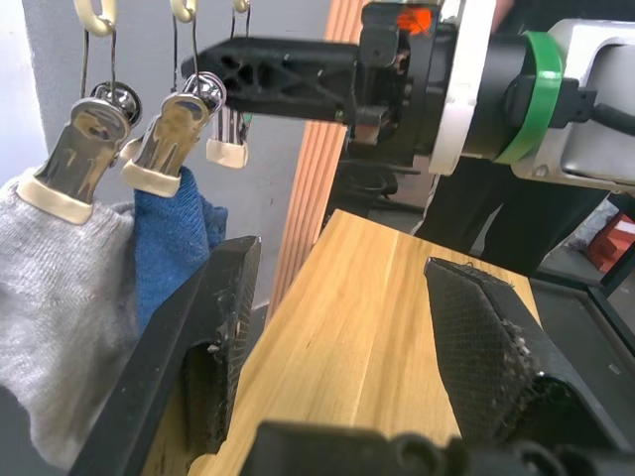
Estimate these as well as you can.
Query: Could you estimate how far point [453, 393] is from the camera?
(a) 0.8 inches
(b) 1.3 inches
(c) 3.2 inches
(d) 2.0 inches
Result: c
Query: Point [522, 80] or point [453, 331], which one's closer?
(a) point [453, 331]
(b) point [522, 80]
Result: a
Query: Compared with point [549, 53], is point [397, 352] closer to the camera?
(a) No
(b) Yes
Result: a
Query: Give me the depth of point [334, 57].
(a) 13.7 inches
(b) 8.2 inches
(c) 5.0 inches
(d) 3.0 inches
Result: c
Query: Tell me how far it is between point [334, 57] and point [519, 154].
(a) 5.1 inches
(b) 8.9 inches
(c) 1.7 inches
(d) 2.9 inches
Result: d
